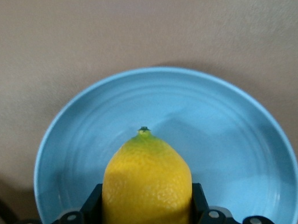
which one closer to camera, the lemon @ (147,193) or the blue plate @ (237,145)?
The lemon.
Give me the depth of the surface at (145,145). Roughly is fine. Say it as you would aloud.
One hundred forty millimetres.
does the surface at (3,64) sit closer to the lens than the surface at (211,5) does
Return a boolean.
False
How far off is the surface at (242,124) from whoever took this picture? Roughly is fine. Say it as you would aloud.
One hundred fifty-one millimetres.
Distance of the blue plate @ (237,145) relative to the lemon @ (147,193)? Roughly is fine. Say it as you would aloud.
Seventy-nine millimetres.
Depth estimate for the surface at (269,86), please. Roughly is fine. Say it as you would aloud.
One hundred fifty-seven millimetres.
